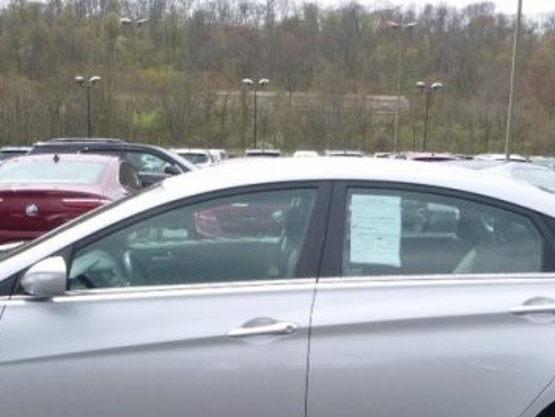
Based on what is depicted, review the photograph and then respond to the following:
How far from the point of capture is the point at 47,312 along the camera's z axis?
3493 mm

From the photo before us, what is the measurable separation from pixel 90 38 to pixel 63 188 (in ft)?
236

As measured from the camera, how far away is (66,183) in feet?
31.3

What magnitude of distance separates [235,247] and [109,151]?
1217 cm

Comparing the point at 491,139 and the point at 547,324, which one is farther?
the point at 491,139

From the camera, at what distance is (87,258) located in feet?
12.0

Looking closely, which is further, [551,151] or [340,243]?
[551,151]

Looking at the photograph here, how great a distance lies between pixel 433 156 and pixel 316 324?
844 inches

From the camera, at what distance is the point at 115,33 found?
78.8m

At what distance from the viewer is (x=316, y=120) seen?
77636mm

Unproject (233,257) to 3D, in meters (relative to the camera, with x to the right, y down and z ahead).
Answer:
(-0.18, 0.20, 3.71)

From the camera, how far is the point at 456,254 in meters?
3.71

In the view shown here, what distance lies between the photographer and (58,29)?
7679 cm

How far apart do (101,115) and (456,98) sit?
101ft

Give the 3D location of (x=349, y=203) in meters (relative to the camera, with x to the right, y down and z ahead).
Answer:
(0.30, -0.02, 3.74)

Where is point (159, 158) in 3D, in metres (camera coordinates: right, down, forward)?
(-1.98, -0.83, 15.09)

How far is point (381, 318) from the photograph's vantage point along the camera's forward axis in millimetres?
3475

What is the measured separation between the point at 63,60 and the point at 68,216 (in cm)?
7029

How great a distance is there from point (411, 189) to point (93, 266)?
4.44 feet

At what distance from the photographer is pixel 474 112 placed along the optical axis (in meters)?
79.9
